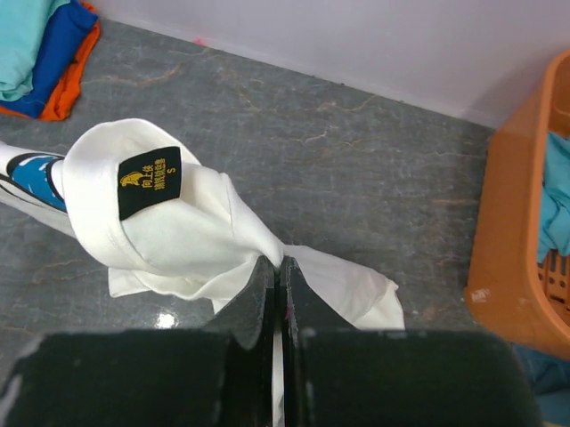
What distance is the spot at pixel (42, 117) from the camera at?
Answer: Roughly 54.8 centimetres.
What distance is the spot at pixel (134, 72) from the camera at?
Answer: Roughly 59.2 centimetres.
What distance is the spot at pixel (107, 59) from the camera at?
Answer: Roughly 59.9 centimetres.
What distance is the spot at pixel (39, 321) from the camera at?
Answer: Roughly 45.5 centimetres.
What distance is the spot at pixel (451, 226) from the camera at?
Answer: Roughly 52.4 centimetres.
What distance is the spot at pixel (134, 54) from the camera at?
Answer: Roughly 60.4 centimetres.
